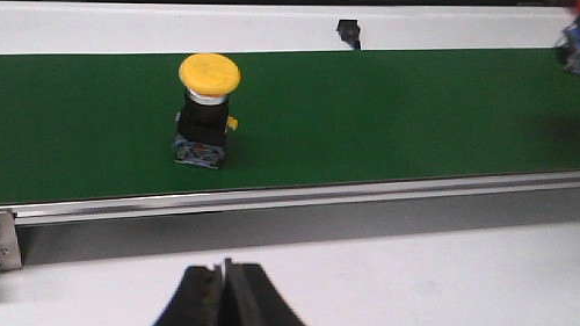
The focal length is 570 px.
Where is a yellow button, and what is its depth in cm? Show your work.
Pixel: (208, 74)
Endpoints: (179, 75), (239, 75)
Size in pixels = 239 - 179 = 60 px
Actual size ≈ 3.7 cm
Distance = focal length * actual size / size in pixels = 570 * 3.7 / 60 = 35.1 cm
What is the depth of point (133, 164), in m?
0.39
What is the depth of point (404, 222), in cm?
47.1
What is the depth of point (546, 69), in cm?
51.3
